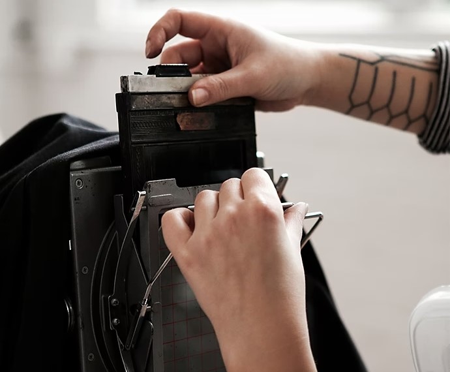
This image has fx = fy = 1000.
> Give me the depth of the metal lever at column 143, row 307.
about 80.8cm
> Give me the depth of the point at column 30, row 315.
about 82.7cm
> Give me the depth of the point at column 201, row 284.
about 75.3cm
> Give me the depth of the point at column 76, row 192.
about 82.8cm
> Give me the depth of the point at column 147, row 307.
about 81.2cm
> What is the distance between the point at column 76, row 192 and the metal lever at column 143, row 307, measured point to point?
about 11.1cm
